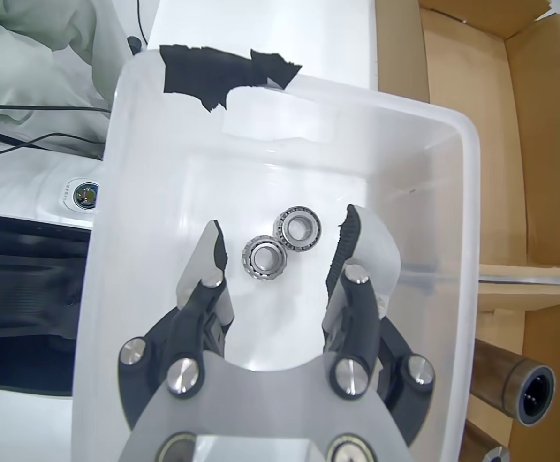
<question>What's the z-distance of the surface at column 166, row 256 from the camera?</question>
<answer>18.4 centimeters.</answer>
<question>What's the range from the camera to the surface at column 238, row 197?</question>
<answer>19.7 centimeters.</answer>
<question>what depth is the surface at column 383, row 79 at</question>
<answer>20.6 centimeters.</answer>
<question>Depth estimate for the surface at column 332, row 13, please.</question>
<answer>21.8 centimeters.</answer>
